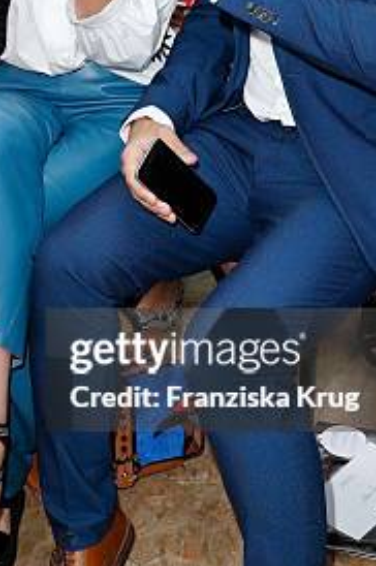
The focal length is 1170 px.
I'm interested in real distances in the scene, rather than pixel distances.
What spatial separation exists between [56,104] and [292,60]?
0.52 metres

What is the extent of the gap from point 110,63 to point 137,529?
895 millimetres

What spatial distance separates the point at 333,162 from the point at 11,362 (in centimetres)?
64

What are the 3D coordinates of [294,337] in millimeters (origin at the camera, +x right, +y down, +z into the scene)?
(167, 85, 1867)

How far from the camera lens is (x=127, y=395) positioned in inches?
89.8

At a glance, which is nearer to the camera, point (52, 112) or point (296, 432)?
point (296, 432)

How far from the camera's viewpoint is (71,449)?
78.4 inches

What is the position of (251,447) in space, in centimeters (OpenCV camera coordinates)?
(9, 24, 177)

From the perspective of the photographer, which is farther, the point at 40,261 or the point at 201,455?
the point at 201,455

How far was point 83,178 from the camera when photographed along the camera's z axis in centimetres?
210

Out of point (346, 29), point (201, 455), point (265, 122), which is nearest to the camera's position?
point (346, 29)

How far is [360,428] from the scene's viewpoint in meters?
2.43

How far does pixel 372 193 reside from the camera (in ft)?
6.17

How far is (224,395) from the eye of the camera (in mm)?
1822

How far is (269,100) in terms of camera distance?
2.03 metres

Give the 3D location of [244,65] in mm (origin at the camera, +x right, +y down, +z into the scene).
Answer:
(102, -388, 2070)

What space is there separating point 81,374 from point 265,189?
0.44 metres

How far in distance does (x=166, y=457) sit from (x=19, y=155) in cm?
77

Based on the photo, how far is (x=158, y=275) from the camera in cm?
201

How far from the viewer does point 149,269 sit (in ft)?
6.52

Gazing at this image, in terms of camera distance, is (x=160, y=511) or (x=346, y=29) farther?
(x=160, y=511)

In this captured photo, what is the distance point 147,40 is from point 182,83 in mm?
124

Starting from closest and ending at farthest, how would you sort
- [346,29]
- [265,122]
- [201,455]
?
[346,29], [265,122], [201,455]
